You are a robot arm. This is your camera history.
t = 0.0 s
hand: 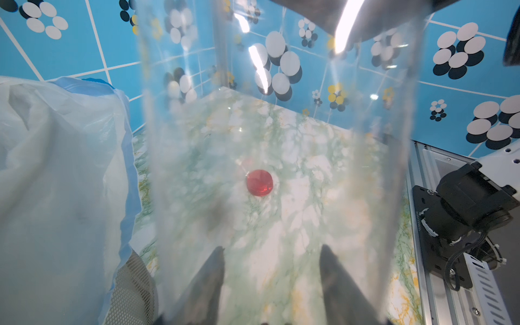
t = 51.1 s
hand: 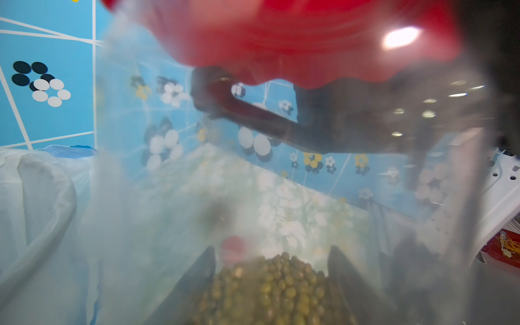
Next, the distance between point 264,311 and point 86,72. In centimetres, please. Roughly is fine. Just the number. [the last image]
60
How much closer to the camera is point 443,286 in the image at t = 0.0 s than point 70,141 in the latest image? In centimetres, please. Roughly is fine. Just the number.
12
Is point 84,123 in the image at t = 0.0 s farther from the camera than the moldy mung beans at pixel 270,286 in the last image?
Yes.
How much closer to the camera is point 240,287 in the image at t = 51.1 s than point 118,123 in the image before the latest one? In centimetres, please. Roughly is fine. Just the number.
9
